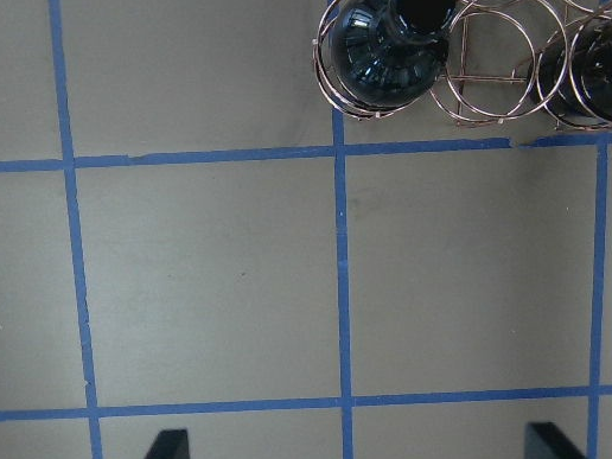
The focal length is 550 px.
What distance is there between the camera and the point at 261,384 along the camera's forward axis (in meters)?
0.52

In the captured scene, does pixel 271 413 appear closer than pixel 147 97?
No

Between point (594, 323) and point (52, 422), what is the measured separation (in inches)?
20.72

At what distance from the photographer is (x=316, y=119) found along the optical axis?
48.8cm

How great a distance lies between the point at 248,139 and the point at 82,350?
254 millimetres

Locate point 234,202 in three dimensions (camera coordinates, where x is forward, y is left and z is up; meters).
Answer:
(0.500, 0.065, 0.025)

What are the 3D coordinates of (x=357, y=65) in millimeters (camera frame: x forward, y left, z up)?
(321, -30, 96)

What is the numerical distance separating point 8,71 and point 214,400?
0.35 metres

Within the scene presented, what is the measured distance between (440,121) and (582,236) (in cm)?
17.0

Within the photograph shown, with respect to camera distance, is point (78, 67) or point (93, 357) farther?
point (93, 357)

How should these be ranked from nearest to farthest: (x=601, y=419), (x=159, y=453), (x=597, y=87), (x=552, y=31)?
(x=159, y=453)
(x=597, y=87)
(x=552, y=31)
(x=601, y=419)

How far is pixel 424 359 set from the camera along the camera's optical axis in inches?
20.36

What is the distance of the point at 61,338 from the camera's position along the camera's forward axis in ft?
1.71

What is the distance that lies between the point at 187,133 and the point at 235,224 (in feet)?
0.30

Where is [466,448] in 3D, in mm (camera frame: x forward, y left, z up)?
(528, -156, -213)

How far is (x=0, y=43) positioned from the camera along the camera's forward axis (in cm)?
48.3

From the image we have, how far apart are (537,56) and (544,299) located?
0.717 ft

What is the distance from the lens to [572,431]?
52.4 centimetres

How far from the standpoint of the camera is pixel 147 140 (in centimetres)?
49.3

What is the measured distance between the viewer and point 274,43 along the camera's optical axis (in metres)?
0.48

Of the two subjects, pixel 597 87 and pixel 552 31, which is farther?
pixel 552 31

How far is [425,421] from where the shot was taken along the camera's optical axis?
525mm

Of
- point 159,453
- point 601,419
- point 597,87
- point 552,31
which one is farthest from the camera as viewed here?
point 601,419
